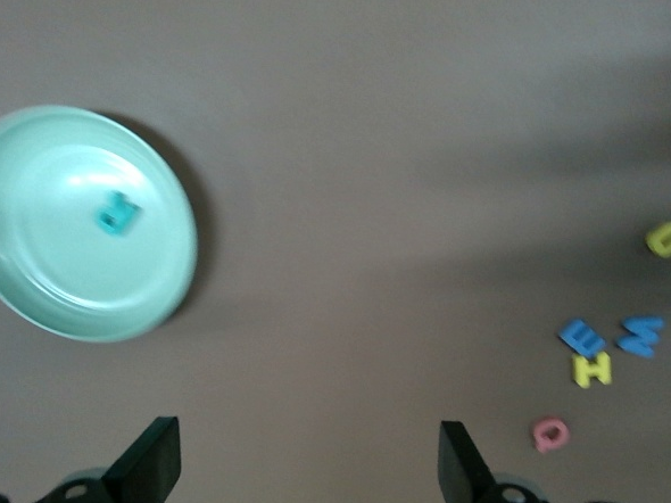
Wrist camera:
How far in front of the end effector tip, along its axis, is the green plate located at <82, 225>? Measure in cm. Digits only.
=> 23.3
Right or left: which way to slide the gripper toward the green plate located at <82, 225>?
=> left
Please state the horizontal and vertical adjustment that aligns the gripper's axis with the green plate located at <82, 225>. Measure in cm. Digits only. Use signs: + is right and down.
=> -21.7, -8.6
